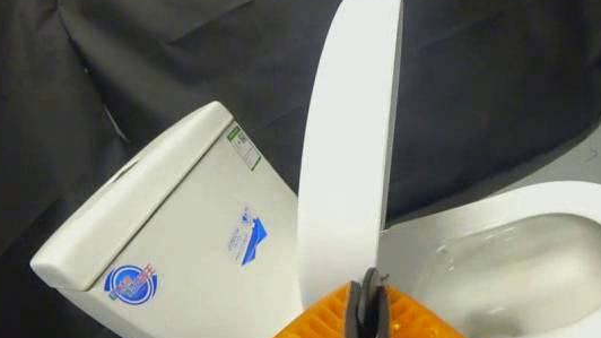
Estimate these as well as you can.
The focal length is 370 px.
What depth would a depth sensor at the camera report for the tank at pixel (172, 244)? Tell me briefly.
Roughly 34.1 cm.
Is pixel (273, 178) further back in the scene than pixel (478, 97)?
no
how far away is pixel (293, 15) from the camera in this shot
Tell me briefly.
Looks like 95.8 cm.
How far back from the lens is pixel (593, 153)? Tell me briefly.
Somewhere near 91.6 cm.
Checking: how far is pixel (481, 96) from my camera right now? Answer in a sentence.
That's 101.4 cm.
Depth reading at pixel (71, 81)? Answer in a sentence.
I'd estimate 97.4 cm.
Work out how far pixel (107, 200) is from the camera's viewpoint. Tell me briefly.
30.7 cm or so.
